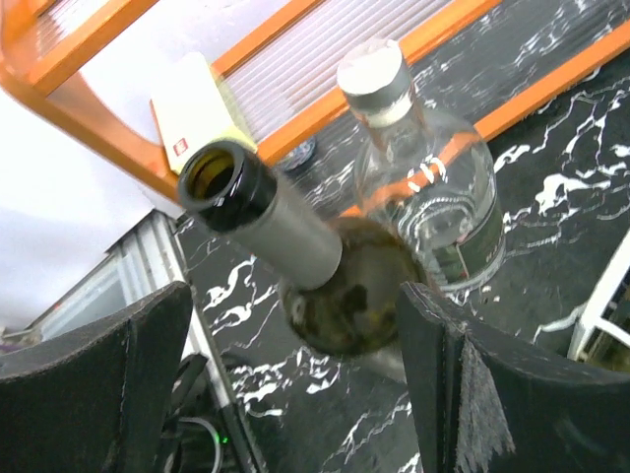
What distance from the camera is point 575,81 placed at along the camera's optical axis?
0.381m

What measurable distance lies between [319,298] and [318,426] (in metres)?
0.243

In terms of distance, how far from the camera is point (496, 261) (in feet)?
1.129

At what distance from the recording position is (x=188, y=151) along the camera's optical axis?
0.989 feet

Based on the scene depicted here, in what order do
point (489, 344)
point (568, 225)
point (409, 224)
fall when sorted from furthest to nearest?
1. point (568, 225)
2. point (409, 224)
3. point (489, 344)

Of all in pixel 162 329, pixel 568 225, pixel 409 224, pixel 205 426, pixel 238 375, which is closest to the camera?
pixel 162 329

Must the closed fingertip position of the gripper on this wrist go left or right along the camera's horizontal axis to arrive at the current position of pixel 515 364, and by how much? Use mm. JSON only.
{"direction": "right", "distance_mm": 42}

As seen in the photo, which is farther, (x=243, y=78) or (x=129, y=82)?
(x=129, y=82)

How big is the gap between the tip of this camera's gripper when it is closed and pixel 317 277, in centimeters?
2.4

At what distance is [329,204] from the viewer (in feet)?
1.522

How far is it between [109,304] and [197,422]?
0.800 feet

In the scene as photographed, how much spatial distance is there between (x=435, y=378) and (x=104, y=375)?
74 mm

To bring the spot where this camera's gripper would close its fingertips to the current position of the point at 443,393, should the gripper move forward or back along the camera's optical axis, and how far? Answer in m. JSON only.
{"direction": "back", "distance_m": 0.052}

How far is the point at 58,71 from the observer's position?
20.9 centimetres

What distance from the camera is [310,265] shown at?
0.534 feet

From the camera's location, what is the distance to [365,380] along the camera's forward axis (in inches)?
14.82

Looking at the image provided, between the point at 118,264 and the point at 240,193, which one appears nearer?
the point at 240,193

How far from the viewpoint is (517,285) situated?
35.2 centimetres

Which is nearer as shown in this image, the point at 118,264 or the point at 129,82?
the point at 129,82

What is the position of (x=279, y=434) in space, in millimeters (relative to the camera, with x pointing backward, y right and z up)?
(-393, -33, -183)

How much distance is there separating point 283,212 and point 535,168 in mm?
327

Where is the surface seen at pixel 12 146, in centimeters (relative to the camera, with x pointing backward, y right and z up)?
(-44.0, -31.4, 9.3)

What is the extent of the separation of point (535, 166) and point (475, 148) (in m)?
0.165

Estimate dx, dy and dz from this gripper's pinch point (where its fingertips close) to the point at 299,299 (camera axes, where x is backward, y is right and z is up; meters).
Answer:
(-0.040, 0.001, -0.008)

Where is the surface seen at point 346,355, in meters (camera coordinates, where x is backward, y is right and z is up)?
(-0.196, 0.015, -0.055)

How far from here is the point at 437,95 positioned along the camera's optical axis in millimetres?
456

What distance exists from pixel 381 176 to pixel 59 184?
1.358 feet
